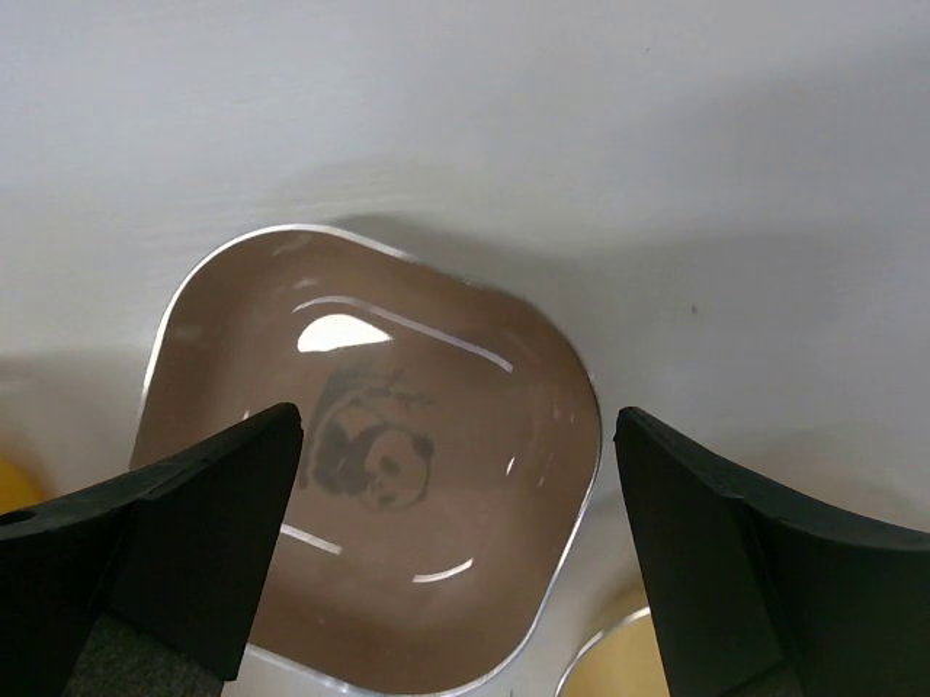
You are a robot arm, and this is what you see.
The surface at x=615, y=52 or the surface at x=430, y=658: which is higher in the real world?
the surface at x=430, y=658

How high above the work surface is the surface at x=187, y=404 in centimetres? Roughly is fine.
2 centimeters

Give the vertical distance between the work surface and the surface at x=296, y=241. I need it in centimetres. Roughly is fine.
3 centimeters

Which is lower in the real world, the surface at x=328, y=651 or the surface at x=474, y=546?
the surface at x=474, y=546

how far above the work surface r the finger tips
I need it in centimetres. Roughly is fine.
6 centimeters

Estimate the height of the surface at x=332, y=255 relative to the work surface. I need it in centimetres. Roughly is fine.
2 centimeters

